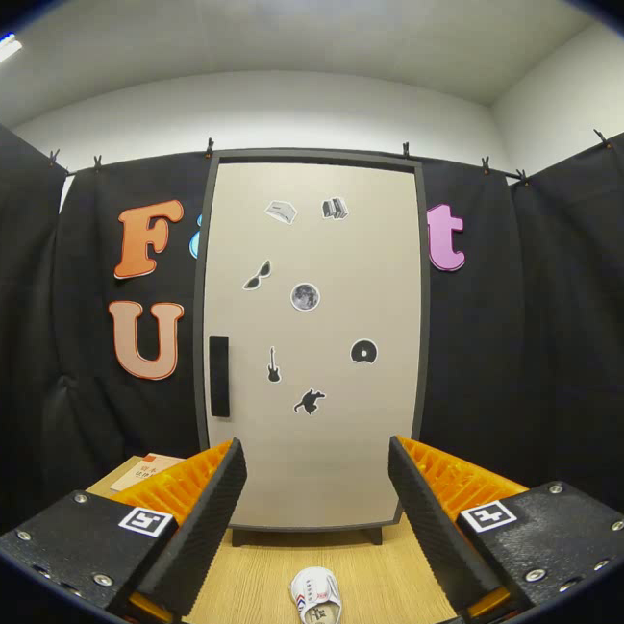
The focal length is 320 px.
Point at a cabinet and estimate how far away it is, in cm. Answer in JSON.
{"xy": [314, 338], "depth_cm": 47.1}
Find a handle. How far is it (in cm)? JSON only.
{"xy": [218, 376], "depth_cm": 44.6}
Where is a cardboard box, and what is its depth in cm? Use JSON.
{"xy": [138, 473], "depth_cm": 63.6}
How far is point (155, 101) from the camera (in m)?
1.154
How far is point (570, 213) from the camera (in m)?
0.848
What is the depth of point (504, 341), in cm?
103.9
